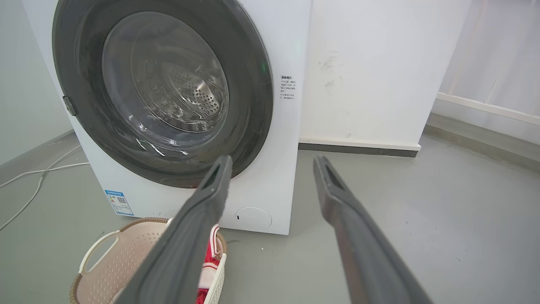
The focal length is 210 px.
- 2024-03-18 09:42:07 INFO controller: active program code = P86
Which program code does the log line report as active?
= P86
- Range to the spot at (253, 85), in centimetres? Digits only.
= 39.3
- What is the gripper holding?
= Nothing
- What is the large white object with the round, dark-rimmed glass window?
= It is a front-loading washing machine.
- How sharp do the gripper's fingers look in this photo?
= The gripper's fingers look somewhat blurry.
